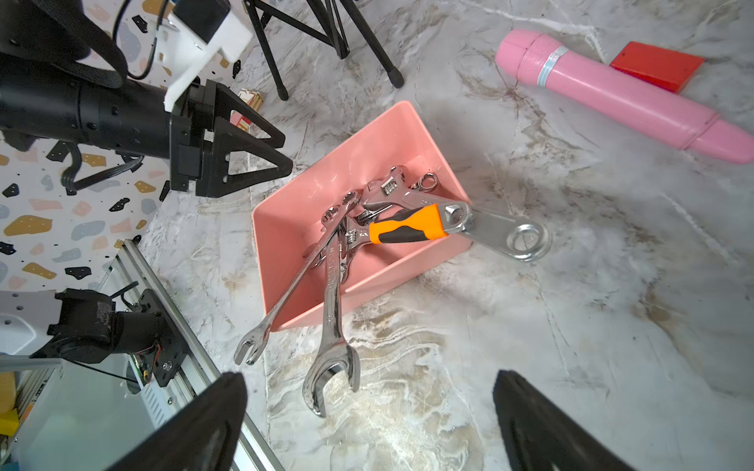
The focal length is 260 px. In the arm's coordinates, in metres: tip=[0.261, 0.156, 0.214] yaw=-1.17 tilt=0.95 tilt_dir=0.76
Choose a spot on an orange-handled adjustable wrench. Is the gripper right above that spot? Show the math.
Orange-handled adjustable wrench: at (407, 229)
Going straight down, the gripper lands at: (461, 365)
Gap right in the picture ≈ -0.020 m
Gap up in the picture ≈ 0.106 m
Picture right, in the arm's axes = (cos(yaw), sin(yaw)) = (cos(-1.17), sin(-1.17)) = (0.390, -0.921)
Picture up, in the arm's axes = (-sin(yaw), cos(yaw)) = (0.921, 0.390)
Move = gap right * picture right + gap up * picture up = -0.020 * (0.390, -0.921) + 0.106 * (0.921, 0.390) = (0.090, 0.060) m
Target = tip + move = (0.261, 0.156) + (0.090, 0.060) = (0.351, 0.216) m
Length of the move = sqrt(0.090^2 + 0.060^2) = 0.108 m
Lined up (within 0.02 m)? 0.108 >= 0.02, so no
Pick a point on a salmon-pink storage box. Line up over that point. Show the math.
Salmon-pink storage box: at (293, 229)
Going straight down, the gripper lands at: (461, 365)
Gap right in the picture ≈ -0.205 m
Gap up in the picture ≈ 0.162 m
Picture right, in the arm's axes = (cos(yaw), sin(yaw)) = (cos(-1.17), sin(-1.17)) = (0.390, -0.921)
Picture up, in the arm's axes = (-sin(yaw), cos(yaw)) = (0.921, 0.390)
Move = gap right * picture right + gap up * picture up = -0.205 * (0.390, -0.921) + 0.162 * (0.921, 0.390) = (0.069, 0.252) m
Target = tip + move = (0.261, 0.156) + (0.069, 0.252) = (0.330, 0.408) m
Length of the move = sqrt(0.069^2 + 0.252^2) = 0.261 m
Lined up to begin with (within 0.02 m)? 0.261 >= 0.02, so no
